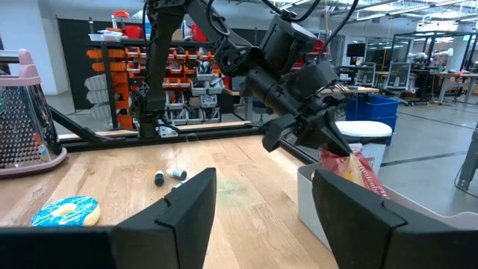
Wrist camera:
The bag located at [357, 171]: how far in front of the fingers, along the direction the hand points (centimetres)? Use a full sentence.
Along where the gripper points, the separation between its tips and the bag located at [357, 171] is 20.3 cm.

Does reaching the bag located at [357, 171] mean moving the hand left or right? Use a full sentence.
To reach the bag located at [357, 171], the hand has to go right.

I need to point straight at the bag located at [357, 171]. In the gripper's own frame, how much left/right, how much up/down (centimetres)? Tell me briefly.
Shift 15.1 cm right and 10.7 cm down.

